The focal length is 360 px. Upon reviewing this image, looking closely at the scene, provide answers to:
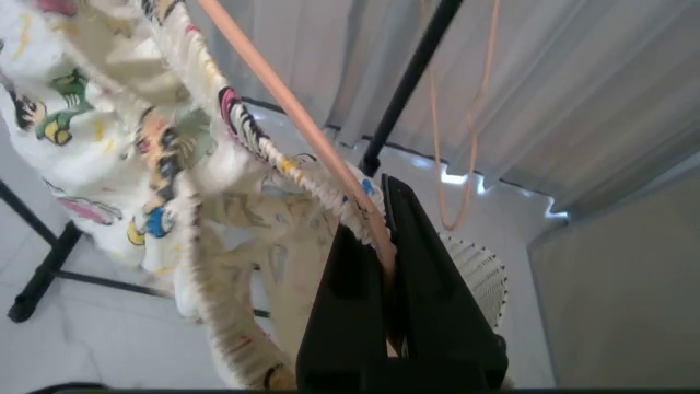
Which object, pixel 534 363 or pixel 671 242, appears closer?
pixel 671 242

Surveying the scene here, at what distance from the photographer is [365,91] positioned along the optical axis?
1.26 meters

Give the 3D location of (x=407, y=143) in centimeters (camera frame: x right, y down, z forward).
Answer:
(26.9, -23.4, 156.2)

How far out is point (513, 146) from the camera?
4.784 ft

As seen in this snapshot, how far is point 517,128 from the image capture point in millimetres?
1393

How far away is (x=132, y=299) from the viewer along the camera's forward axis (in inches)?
39.58

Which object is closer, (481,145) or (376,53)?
(376,53)

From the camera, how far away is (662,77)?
1.16 metres

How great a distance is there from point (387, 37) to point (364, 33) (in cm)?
9.0

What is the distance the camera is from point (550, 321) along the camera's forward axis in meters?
1.32

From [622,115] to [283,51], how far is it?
1.29m

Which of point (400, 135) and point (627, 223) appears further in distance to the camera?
point (400, 135)

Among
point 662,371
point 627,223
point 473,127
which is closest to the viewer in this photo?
point 662,371

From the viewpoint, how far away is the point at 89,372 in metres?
0.89

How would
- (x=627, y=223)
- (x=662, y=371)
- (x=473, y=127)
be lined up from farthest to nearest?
1. (x=473, y=127)
2. (x=627, y=223)
3. (x=662, y=371)

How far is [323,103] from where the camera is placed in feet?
4.58

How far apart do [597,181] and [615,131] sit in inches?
10.53

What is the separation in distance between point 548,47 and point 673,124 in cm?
60.6

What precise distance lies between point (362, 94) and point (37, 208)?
1.10 m

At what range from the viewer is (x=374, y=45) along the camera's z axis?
1.16 metres

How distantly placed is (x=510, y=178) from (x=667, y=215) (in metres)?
0.65

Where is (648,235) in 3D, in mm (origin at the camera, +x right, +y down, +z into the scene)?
(949, 122, 1092)

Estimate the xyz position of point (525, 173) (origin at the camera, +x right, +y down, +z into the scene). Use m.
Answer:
(0.826, -0.108, 1.621)
